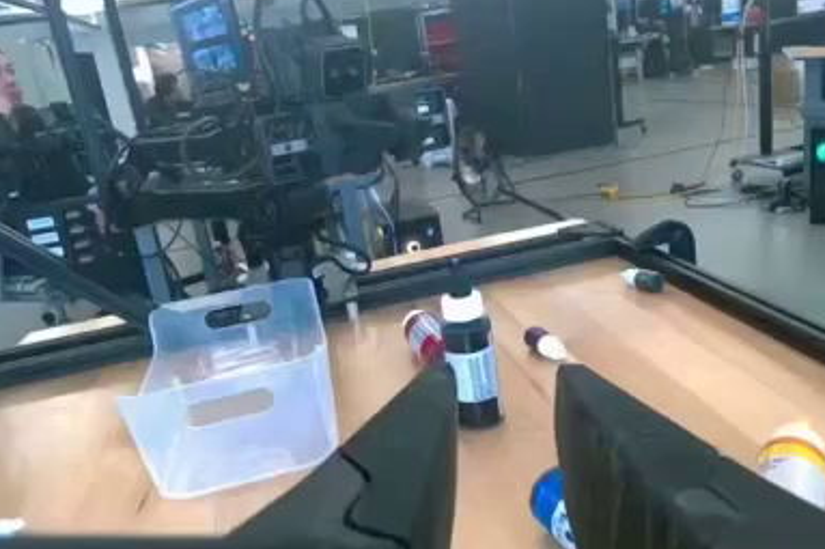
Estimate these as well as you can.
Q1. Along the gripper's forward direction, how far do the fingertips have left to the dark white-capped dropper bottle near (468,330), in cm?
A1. 32.8 centimeters.

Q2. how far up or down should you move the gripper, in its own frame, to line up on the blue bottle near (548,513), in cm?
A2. 17.8 centimeters down.

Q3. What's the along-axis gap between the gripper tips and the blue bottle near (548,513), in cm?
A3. 19.3 centimeters.

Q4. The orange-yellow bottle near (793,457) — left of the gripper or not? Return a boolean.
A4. False

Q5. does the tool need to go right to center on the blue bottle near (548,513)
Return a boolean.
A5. True

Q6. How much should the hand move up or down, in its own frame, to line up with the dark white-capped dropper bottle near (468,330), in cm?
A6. 13.6 centimeters down.

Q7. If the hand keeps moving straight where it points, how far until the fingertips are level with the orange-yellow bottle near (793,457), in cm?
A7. 19.8 centimeters.

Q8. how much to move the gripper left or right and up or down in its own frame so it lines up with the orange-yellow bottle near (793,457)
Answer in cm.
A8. 16.4 centimeters right / 14.8 centimeters down.

